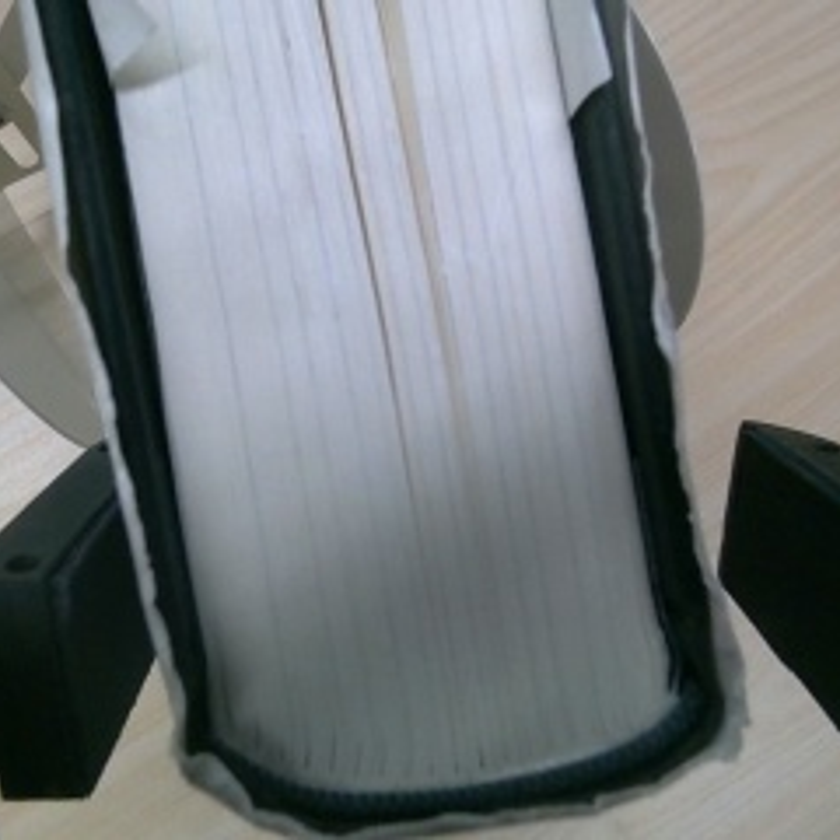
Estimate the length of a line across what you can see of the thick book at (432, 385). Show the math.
Real span ≈ 4.3 cm
Edge pixels: (106, 434), (674, 349)
Span in pixels = √((674 − 106)² + (434 − 349)²) = 574 px
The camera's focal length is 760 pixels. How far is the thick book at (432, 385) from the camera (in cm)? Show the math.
Distance = focal length × real span ÷ span in pixels = 760 × 4.3 ÷ 574 = 5.7 cm
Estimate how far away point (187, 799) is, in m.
0.247
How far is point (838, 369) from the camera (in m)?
0.295
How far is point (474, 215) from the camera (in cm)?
5.8
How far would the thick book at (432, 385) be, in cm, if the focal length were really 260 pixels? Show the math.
Distance = focal length × real span ÷ span in pixels = 260 × 4.3 ÷ 574 = 1.9 cm
